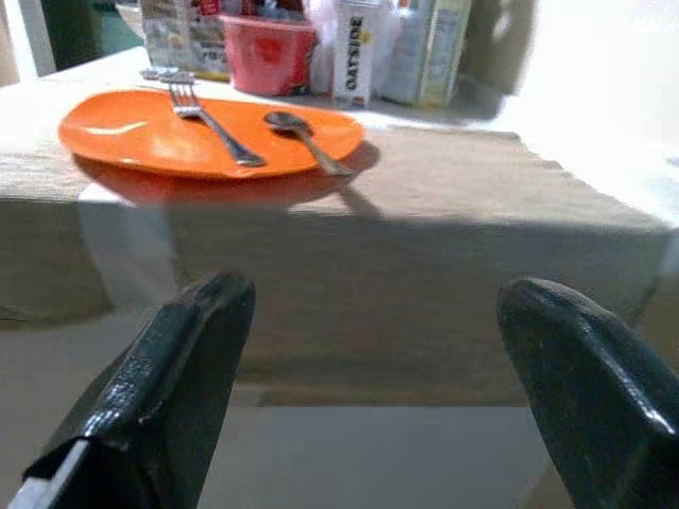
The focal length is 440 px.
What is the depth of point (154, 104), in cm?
39.7
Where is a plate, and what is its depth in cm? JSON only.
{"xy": [203, 128], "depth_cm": 36.5}
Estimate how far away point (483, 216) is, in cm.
28.4
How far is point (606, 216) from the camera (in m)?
0.30
